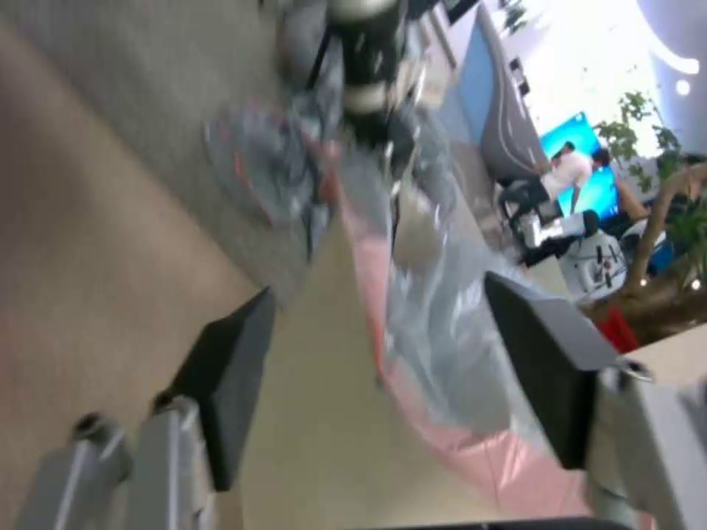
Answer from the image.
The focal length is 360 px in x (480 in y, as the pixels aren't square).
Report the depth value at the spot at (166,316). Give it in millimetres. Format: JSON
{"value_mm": 539}

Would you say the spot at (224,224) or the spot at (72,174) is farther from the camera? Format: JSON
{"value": "spot at (224,224)"}

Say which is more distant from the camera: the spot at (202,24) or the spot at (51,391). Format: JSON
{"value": "spot at (202,24)"}

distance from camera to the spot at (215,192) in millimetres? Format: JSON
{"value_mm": 692}

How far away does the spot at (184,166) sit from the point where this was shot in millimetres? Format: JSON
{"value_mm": 648}

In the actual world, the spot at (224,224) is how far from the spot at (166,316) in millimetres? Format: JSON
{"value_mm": 193}

